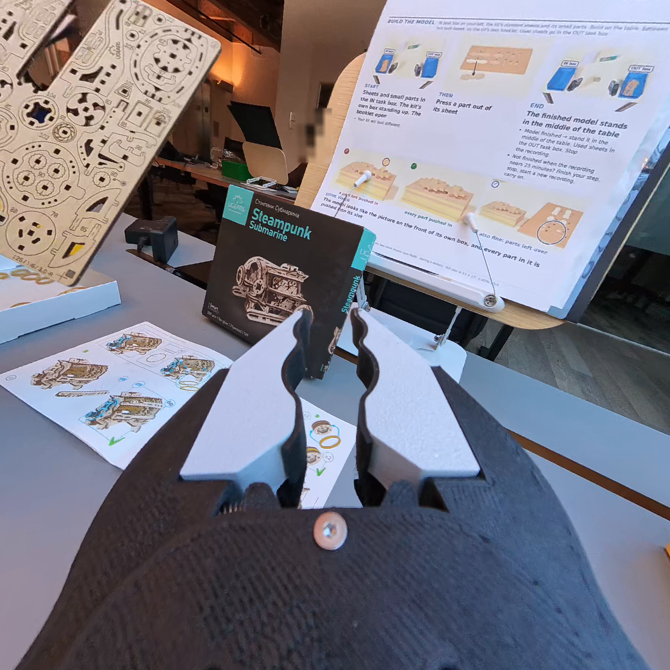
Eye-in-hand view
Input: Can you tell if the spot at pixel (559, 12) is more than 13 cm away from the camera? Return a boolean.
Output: true
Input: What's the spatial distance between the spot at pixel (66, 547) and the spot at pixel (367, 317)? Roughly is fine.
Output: about 22 cm
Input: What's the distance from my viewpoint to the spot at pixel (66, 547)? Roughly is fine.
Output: about 16 cm
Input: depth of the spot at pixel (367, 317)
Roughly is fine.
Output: about 12 cm
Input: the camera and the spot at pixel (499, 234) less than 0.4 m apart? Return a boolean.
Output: true
